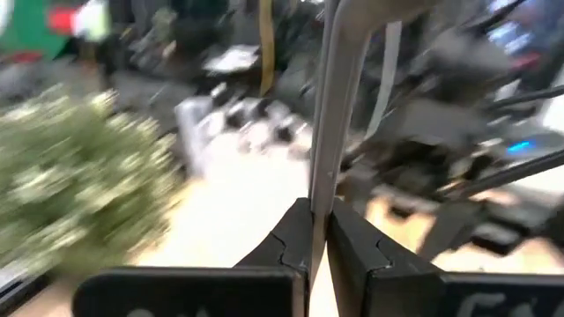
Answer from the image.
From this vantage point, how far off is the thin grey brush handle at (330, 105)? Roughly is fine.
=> Its depth is about 7 cm.
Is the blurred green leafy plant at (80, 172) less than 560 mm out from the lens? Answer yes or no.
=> Yes.
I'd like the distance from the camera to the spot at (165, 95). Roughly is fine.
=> 355 cm, roughly.
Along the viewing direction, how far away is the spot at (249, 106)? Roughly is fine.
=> About 47 cm from the camera.
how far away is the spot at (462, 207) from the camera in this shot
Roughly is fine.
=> 22 cm, roughly.
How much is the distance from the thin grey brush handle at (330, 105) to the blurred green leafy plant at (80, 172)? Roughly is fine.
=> Just about 23 cm.
